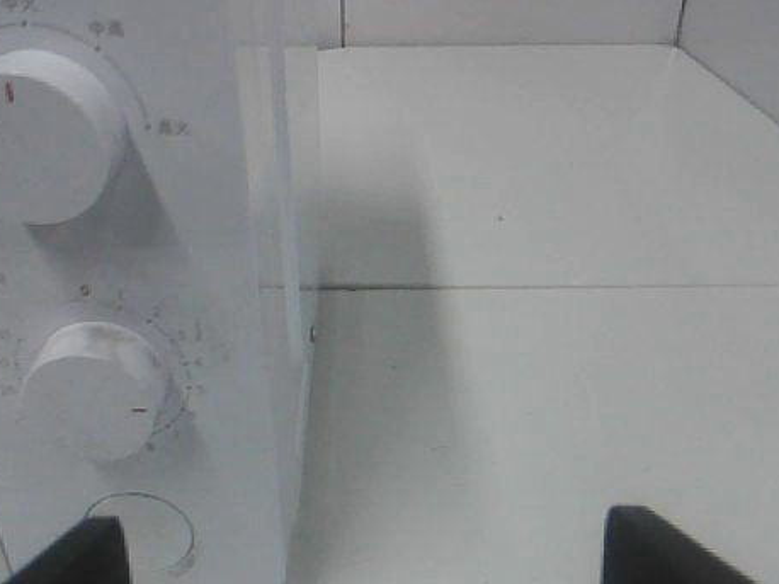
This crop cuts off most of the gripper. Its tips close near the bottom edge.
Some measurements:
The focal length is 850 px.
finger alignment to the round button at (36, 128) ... left 6.9 cm; up 5.0 cm
